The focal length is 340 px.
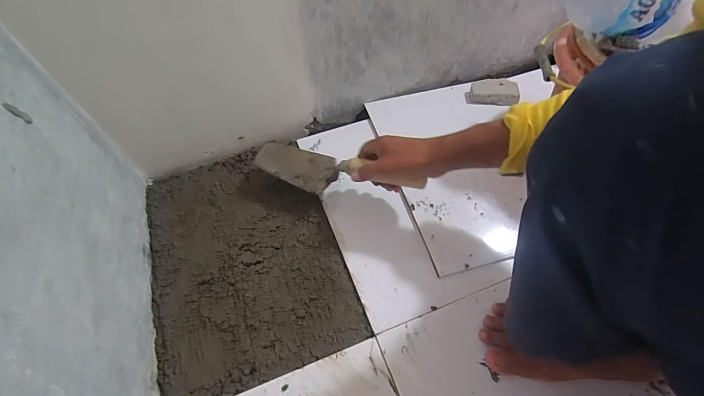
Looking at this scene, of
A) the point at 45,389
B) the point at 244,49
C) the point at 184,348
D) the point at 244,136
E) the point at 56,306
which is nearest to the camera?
the point at 45,389

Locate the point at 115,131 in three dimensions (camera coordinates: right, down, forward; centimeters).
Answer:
(-39.9, -11.2, 56.7)

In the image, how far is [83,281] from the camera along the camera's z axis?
14.92 inches

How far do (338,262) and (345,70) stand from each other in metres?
0.359

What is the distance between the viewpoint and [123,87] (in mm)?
521

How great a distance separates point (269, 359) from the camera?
18.57 inches

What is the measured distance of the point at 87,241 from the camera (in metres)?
0.414

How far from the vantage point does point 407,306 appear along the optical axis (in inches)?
19.95

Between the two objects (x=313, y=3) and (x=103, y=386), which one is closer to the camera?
(x=103, y=386)

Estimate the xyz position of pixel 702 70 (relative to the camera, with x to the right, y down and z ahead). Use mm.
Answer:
(154, -56, 147)

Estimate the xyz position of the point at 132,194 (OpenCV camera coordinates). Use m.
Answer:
(-0.374, -0.007, 0.573)

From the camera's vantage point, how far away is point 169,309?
51.0 centimetres

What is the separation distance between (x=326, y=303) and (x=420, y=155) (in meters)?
0.262

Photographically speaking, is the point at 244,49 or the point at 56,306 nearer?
the point at 56,306

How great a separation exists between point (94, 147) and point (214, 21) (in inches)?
10.29

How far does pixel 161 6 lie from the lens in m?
0.453

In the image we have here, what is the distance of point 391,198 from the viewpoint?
0.601m

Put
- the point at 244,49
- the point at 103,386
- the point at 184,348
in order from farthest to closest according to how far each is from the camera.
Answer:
the point at 244,49, the point at 184,348, the point at 103,386

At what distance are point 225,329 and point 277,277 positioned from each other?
103 mm

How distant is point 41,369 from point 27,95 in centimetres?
30.6

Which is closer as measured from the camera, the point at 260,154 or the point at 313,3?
the point at 313,3

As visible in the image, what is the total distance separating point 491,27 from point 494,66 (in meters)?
0.129

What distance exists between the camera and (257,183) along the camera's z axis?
0.630 metres
